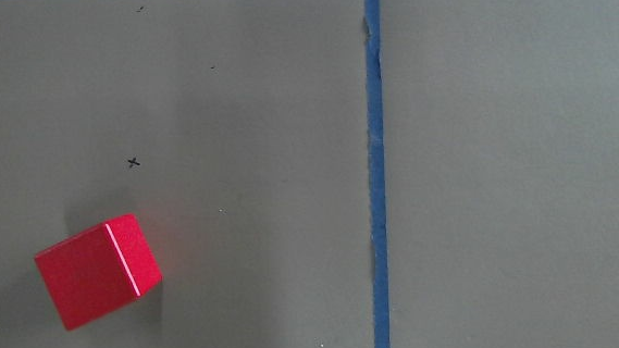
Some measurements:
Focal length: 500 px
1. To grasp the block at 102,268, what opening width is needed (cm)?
6.4 centimeters
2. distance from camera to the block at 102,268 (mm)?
291 millimeters
